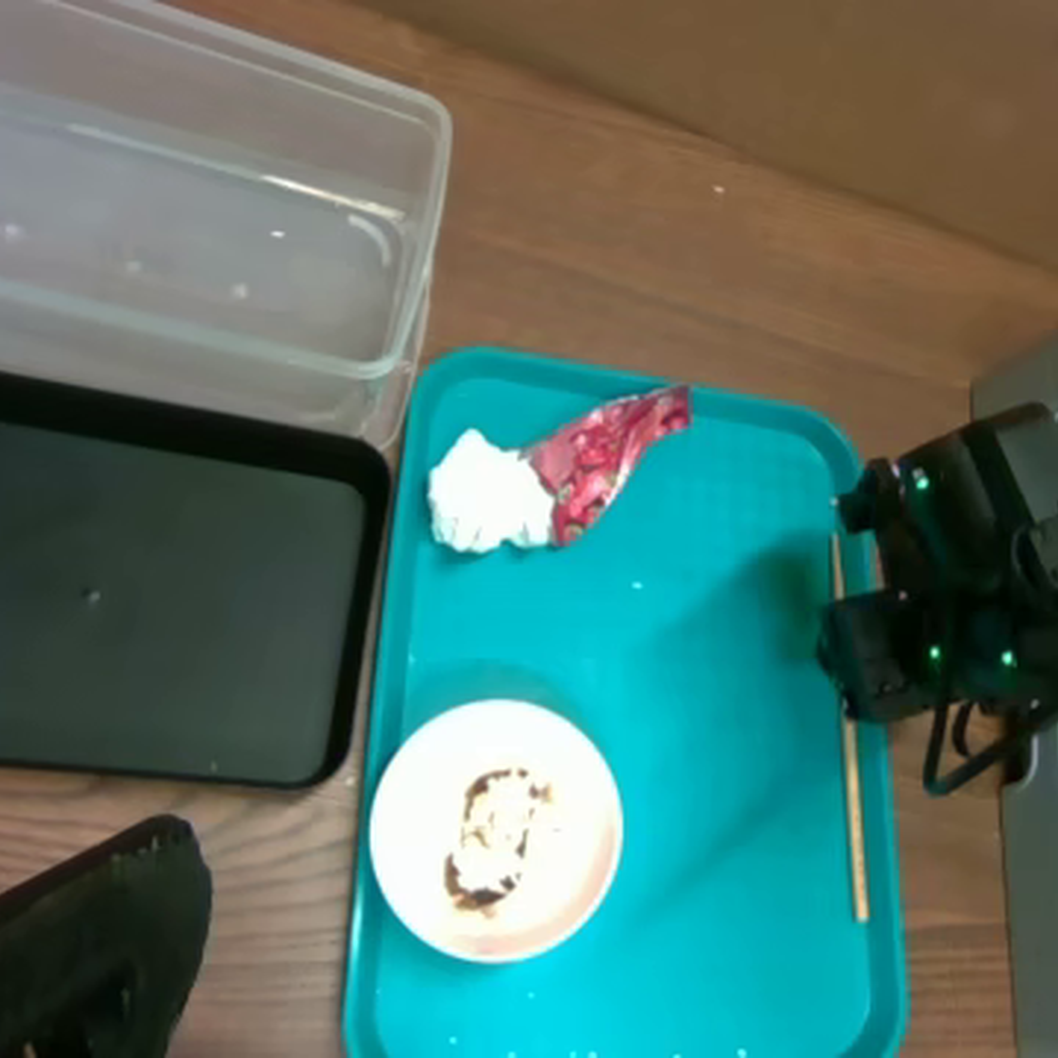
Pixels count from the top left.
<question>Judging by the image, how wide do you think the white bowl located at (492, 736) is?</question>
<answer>Something like 120 mm.</answer>
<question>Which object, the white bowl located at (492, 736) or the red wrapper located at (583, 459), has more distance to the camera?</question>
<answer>The red wrapper is farther.</answer>
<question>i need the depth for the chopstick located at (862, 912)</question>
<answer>Around 557 mm.</answer>
